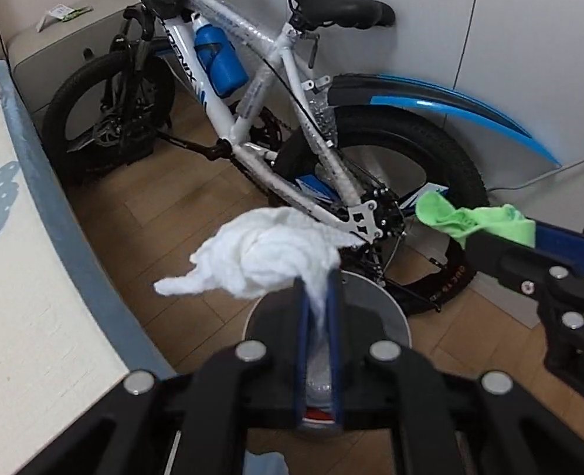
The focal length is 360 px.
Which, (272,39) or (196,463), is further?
(272,39)

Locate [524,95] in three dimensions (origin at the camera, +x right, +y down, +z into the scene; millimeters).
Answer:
(339, -198, 414)

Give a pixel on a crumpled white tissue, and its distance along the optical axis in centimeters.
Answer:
[263, 252], 12.1 centimeters

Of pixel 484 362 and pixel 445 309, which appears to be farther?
pixel 445 309

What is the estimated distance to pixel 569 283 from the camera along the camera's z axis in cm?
8.9

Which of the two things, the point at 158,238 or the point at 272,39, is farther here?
the point at 158,238

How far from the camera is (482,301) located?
0.765m

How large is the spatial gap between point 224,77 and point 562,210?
66.8 centimetres

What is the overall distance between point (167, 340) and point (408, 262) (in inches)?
23.17

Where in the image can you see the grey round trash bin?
[377,309]

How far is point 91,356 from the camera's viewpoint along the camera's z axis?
0.760 ft

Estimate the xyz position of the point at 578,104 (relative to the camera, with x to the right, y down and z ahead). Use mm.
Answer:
(394, -170, 353)

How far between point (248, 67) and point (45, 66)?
590mm

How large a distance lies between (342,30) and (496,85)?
0.308 metres

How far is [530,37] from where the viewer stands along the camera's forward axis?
0.349m

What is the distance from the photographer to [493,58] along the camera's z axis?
415 millimetres

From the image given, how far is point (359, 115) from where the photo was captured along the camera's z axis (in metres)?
0.549

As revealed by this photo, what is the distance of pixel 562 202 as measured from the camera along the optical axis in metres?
0.469

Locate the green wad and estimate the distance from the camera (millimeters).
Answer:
(474,217), 139 millimeters

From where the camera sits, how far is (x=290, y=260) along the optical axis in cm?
12.1
